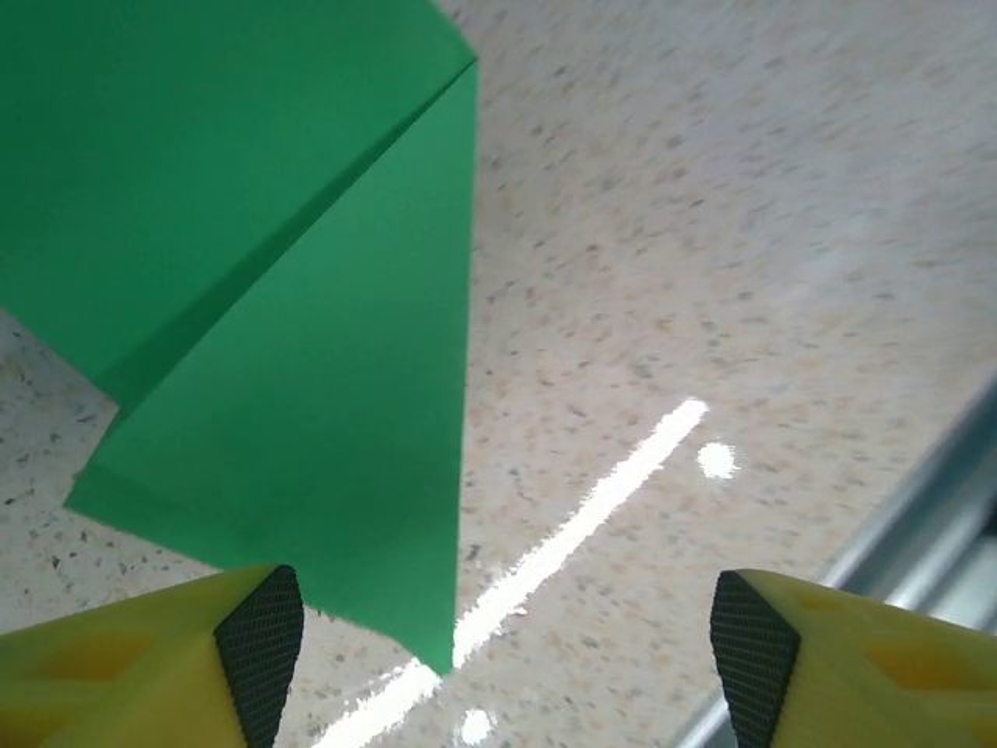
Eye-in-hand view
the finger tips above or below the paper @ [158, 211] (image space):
below
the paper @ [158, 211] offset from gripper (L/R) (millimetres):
67 to the left
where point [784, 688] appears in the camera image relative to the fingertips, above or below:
below
